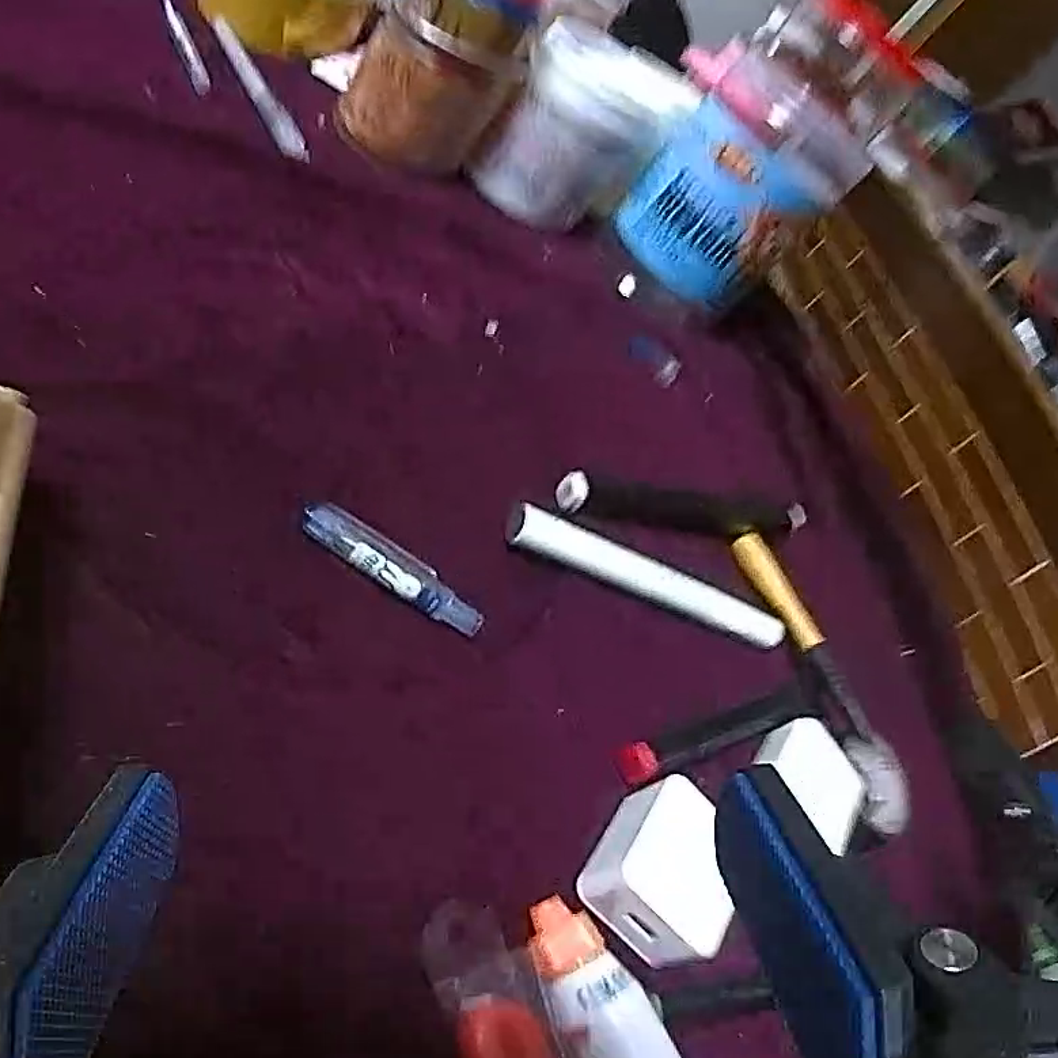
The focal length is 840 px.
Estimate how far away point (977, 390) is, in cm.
91.5
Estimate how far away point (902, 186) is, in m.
1.059
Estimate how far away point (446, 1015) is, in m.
0.200
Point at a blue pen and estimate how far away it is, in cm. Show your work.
Position in the image: (393, 569)
Endpoints: (305, 509), (482, 629)
Size in pixels = √((482 − 305)² + (629 − 509)²) = 214 px
Real size ≈ 6.9 cm
Depth = focal length × real size / size in pixels = 840 × 6.9 / 214 = 27.1 cm
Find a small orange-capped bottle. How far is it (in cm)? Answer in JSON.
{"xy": [602, 1015], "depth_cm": 19.9}
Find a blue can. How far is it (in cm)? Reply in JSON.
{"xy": [705, 198], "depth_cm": 40.9}
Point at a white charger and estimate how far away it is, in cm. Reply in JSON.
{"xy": [658, 871], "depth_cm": 23.3}
